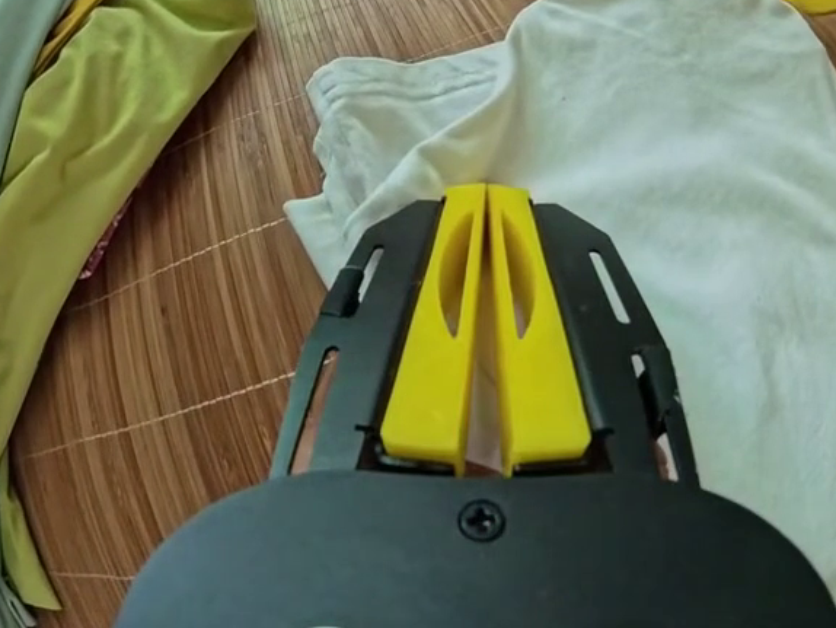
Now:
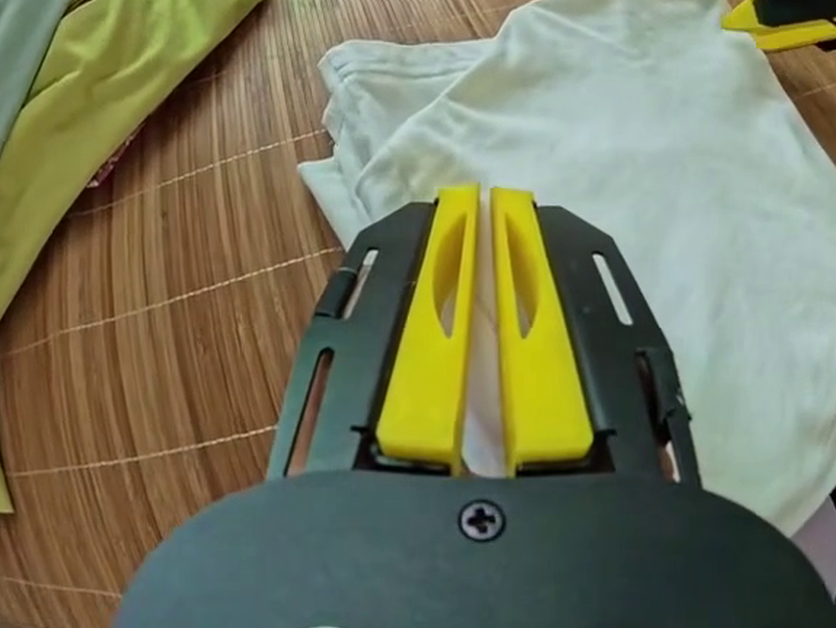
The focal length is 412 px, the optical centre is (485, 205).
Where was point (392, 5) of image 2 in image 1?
[399, 28]
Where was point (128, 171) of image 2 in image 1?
[121, 256]
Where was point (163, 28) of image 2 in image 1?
[137, 86]
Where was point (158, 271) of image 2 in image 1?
[166, 376]
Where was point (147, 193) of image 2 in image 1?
[143, 282]
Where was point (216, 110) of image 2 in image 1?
[208, 177]
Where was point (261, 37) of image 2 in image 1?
[252, 83]
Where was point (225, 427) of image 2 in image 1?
hidden
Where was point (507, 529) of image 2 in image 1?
on the gripper
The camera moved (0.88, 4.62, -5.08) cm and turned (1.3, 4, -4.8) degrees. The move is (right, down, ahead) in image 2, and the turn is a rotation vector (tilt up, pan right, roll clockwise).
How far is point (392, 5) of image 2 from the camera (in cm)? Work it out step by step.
Match in image 1: (399, 28)
Lens distortion: too large to triangulate
Estimated depth ≈ 35.5 cm
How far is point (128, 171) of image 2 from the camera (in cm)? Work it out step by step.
Match in image 1: (121, 256)
Lens distortion: too large to triangulate
Estimated depth ≈ 25.5 cm
